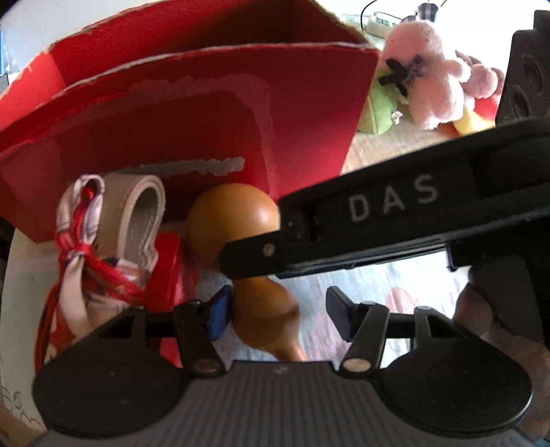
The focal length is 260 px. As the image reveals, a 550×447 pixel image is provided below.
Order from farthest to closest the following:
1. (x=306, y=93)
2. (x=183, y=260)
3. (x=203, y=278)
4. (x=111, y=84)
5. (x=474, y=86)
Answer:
(x=474, y=86) → (x=203, y=278) → (x=183, y=260) → (x=306, y=93) → (x=111, y=84)

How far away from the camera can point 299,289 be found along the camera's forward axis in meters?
0.173

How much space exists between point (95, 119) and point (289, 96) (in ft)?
0.320

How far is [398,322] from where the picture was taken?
9.1 cm

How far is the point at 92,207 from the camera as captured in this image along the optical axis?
94 millimetres

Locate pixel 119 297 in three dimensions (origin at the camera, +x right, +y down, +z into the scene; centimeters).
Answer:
(-7.3, 3.1, 9.3)

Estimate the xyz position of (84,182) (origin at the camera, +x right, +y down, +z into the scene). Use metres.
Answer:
(-0.092, -0.021, 0.091)

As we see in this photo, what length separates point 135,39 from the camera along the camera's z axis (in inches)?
7.30

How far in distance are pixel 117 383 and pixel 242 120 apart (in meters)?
0.121

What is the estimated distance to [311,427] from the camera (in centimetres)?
3.9

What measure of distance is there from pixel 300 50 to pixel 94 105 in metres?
0.097

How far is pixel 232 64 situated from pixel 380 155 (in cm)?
19.3

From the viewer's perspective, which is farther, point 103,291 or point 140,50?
point 140,50

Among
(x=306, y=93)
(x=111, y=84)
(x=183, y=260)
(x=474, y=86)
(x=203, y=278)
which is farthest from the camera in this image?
(x=474, y=86)

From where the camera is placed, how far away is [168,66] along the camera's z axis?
83 millimetres

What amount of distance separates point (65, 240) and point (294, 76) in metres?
0.129

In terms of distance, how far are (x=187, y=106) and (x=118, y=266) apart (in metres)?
0.080

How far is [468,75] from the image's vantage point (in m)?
0.162

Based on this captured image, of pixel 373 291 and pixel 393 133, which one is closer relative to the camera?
pixel 373 291

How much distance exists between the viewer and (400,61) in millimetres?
200

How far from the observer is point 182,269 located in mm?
140

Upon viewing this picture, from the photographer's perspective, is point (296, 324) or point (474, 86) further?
point (474, 86)

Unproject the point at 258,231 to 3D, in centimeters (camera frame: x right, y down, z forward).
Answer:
(-1.4, 0.2, 13.8)
